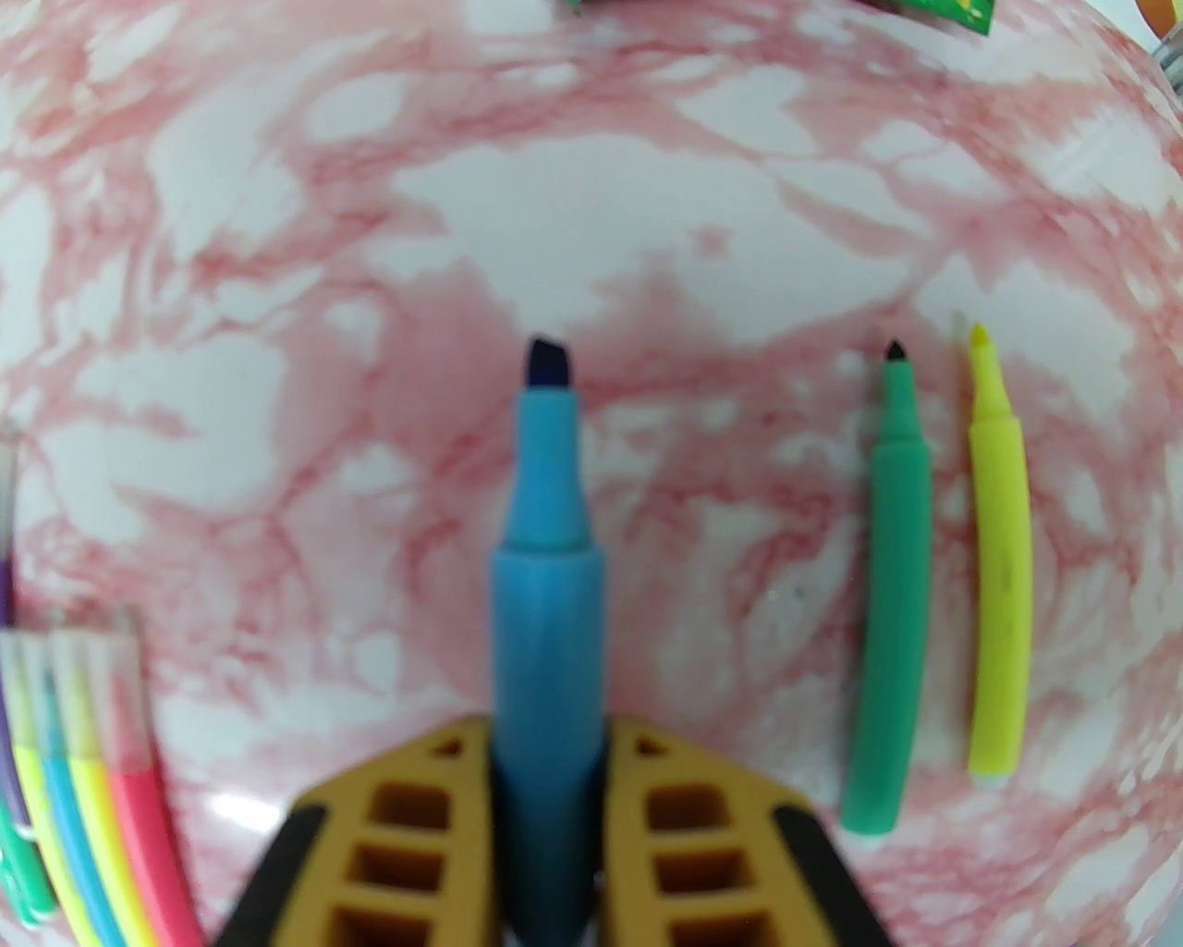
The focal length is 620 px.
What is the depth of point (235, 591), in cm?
12.7
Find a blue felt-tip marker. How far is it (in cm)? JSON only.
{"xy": [545, 592], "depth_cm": 7.3}
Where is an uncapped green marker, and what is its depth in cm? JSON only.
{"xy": [892, 592], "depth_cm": 11.5}
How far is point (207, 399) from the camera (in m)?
0.13
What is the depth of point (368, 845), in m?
0.06
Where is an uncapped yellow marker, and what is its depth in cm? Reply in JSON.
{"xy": [1000, 573], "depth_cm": 11.4}
